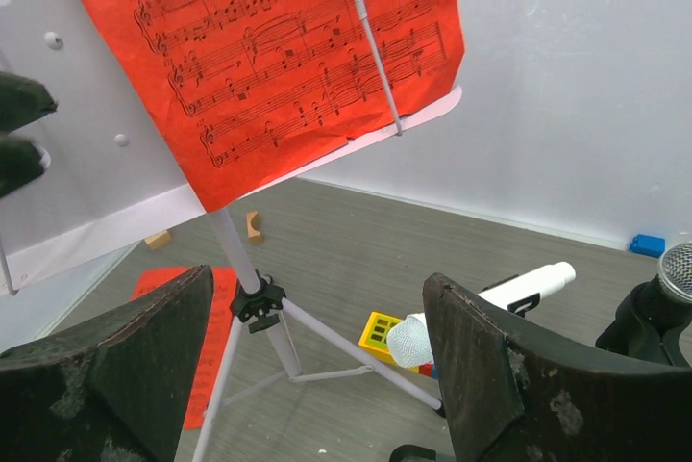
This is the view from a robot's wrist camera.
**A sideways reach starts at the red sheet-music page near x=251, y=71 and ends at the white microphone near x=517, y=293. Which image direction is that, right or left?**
Right

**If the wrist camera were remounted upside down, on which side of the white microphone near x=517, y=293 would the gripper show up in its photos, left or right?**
Right

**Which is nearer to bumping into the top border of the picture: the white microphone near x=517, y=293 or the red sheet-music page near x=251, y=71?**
The red sheet-music page

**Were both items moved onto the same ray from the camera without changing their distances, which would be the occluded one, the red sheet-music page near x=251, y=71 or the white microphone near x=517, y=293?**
The white microphone

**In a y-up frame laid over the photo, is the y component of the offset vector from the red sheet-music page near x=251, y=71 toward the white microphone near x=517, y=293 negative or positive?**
Negative

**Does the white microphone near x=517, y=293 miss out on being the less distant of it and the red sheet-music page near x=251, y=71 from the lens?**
Yes

